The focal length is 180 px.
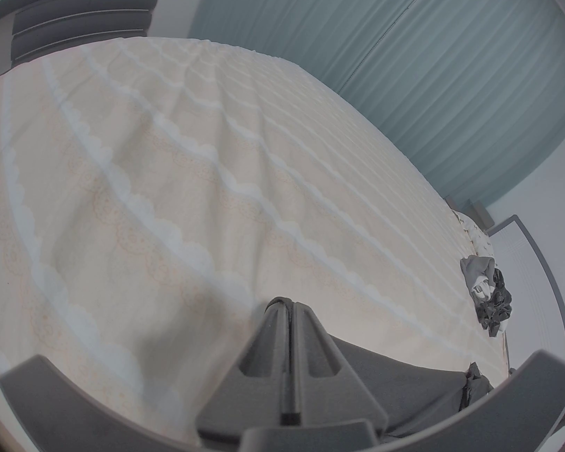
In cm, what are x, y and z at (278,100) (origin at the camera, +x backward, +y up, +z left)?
(-33.1, 26.3, 1.1)

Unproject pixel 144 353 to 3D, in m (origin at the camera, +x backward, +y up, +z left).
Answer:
(-0.072, -0.070, 0.074)

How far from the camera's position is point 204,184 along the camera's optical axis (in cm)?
14.3

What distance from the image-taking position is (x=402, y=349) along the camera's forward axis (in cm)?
15.7

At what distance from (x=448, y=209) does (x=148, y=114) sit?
147.2 centimetres

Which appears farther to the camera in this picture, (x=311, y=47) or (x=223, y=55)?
(x=311, y=47)

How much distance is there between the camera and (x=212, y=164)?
6.16 inches

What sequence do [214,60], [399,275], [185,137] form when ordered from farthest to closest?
[214,60] > [399,275] > [185,137]

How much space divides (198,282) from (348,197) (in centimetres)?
22.4

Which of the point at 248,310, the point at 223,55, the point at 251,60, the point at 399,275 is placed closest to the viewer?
the point at 248,310

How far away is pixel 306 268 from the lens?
154 mm

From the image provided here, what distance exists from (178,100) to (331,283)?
10.68 inches

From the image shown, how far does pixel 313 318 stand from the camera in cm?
7.9

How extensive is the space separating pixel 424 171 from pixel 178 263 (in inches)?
69.51

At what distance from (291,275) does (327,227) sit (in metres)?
0.077

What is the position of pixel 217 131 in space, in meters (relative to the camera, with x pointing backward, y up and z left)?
(-0.180, 0.104, 0.073)

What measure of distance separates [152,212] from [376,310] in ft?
0.726

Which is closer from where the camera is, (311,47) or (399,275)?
(399,275)

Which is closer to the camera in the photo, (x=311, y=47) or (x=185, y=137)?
(x=185, y=137)

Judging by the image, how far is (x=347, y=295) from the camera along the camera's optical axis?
161 millimetres

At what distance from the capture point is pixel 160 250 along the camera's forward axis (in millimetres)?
103

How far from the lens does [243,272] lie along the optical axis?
4.90 inches

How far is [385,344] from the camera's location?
0.495 feet
